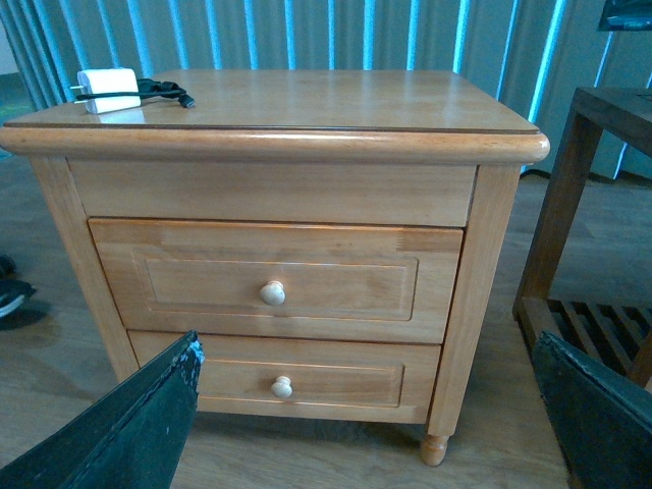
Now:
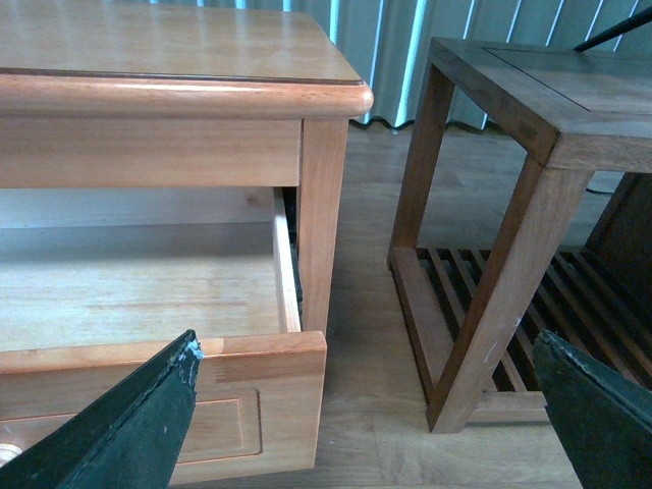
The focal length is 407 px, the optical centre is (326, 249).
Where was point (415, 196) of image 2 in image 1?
[549, 244]
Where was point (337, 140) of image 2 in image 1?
[508, 184]
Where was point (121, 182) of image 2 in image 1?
[311, 217]
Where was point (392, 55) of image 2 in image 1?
[514, 105]
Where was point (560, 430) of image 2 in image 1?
on the gripper
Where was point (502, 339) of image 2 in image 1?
out of view
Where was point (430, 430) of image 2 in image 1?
out of view
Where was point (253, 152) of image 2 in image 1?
[428, 194]
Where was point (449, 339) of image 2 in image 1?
hidden
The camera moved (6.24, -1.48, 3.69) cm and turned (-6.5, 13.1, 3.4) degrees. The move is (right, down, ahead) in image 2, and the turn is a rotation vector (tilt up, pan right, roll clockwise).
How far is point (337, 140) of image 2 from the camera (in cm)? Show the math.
Match in image 1: (508, 184)
Lens distortion: small
With the camera's turn undone = (508, 184) rotated by (6.5, -13.1, -3.4) degrees = (403, 134)
Shift in x = 403 - 337 = 66 px
Pixels from centre = 403 - 326 = 77 px
Depth = (focal length * move right - pixels from centre * move ahead) / shift = (407 * 6.24 - 77 * 3.69) / 66 = (2539.68 - 284.13) / 66 = 2255.55 / 66 = 34.2 cm
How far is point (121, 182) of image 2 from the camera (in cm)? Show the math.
Match in image 1: (311, 217)
Lens distortion: small
With the camera's turn undone = (311, 217) rotated by (6.5, -13.1, -3.4) degrees = (211, 172)
Shift in x = 211 - 121 = 90 px
Pixels from centre = 211 - 326 = -115 px
Depth = (focal length * move right - pixels from centre * move ahead) / shift = (407 * 6.24 - (-115) * 3.69) / 90 = (2539.68 - (-424.35)) / 90 = 2964.03 / 90 = 32.9 cm
